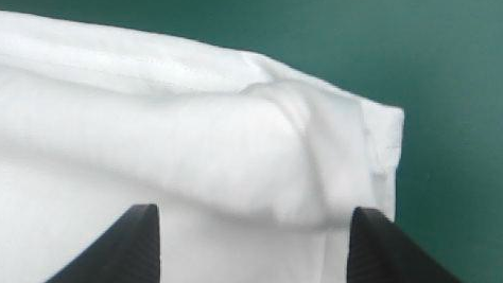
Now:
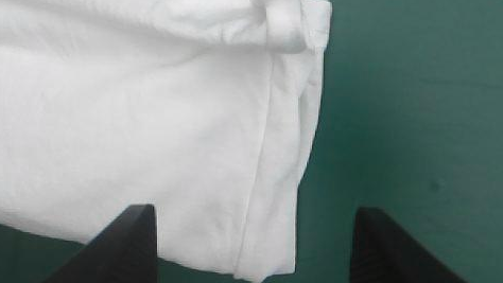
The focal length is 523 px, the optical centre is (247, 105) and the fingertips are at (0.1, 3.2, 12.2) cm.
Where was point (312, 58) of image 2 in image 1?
[381, 182]
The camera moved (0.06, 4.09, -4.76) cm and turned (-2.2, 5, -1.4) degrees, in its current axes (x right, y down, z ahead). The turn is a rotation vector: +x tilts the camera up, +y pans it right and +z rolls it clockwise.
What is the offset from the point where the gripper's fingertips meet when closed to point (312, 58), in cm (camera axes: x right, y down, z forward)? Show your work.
Same point in image 1: (381, 182)
Lens distortion: small
Corrected for the turn = (381, 182) rotated by (2.2, -5, 1.4) degrees = (331, 163)
Parallax in y = 163 − 58 = 105 px
Pixels from centre = 163 − 105 = 58 px
Depth = (focal length × move down − pixels from centre × move ahead) / parallax = (523 × 4.09 − 58 × (-4.76)) / 105 = (2139.07 − (-276.08)) / 105 = 2415.15 / 105 = 23.0 cm
Right of the camera = (x − centre x) × depth / focal length = (312 − 247) × 23.0 / 523 = 2.9 cm
Down from the camera = (y − centre y) × depth / focal length = (58 − 105) × 23.0 / 523 = -2.1 cm
From the fingertips = (right, down, depth) − fingertips = (2.9, -2.1, 23.0) − (0.1, 3.2, 12.2) = (2.8, -5.3, 10.8) cm
Between the fingers? no
